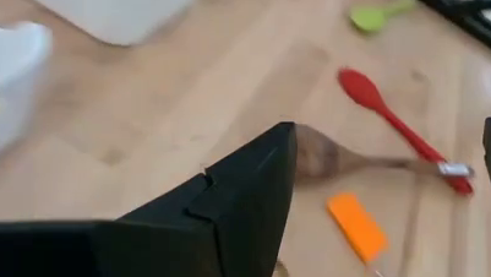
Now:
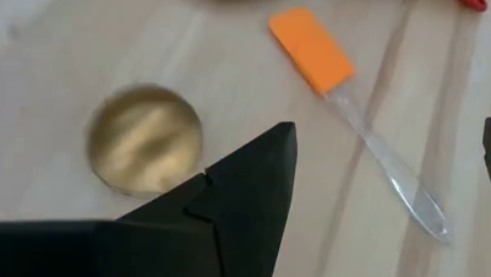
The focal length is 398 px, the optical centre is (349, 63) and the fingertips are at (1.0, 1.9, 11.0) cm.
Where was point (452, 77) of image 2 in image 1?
[456, 251]
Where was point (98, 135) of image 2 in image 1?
out of view
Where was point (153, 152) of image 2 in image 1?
out of view
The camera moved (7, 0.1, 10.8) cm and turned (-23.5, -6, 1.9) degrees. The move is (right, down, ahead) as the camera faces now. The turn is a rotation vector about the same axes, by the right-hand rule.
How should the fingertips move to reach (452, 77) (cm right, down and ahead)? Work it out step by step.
Match in image 1: (456, 251)
Lens distortion: small
Corrected for the turn = (456, 251) rotated by (23.5, 6, -1.9) degrees = (493, 74)
Parallax in x = 493 - 452 = 41 px
Pixels from centre = 493 - 349 = 144 px
Depth = (focal length * move right - pixels from centre * move ahead) / parallax = (398 * 7 - 144 * 10.8) / 41 = (2786 - 1555.2) / 41 = 1230.8 / 41 = 30.0 cm
Right of the camera = (x - centre x) * depth / focal length = (452 - 349) * 30.0 / 398 = 7.8 cm
Down from the camera = (y - centre y) * depth / focal length = (77 - 63) * 30.0 / 398 = 1.1 cm
Offset = (right, down, depth) - fingertips = (7.8, 1.1, 30.0) - (1.0, 1.9, 11.0) = (6.8, -0.8, 19.0) cm
Is that point where the fingertips would close? no
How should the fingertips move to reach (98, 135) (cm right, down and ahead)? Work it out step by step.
Match in image 1: out of view, so can't triangulate
Depth by eye: about 17.4 cm
Right of the camera = (x - centre x) * depth / focal length = (98 - 349) * 17.4 / 398 = -11.0 cm
Down from the camera = (y - centre y) * depth / focal length = (135 - 63) * 17.4 / 398 = 3.1 cm
Offset = (right, down, depth) - fingertips = (-11.0, 3.1, 17.4) - (1.0, 1.9, 11.0) = (-12.0, 1.2, 6.4) cm
Is that point where the fingertips would close? no
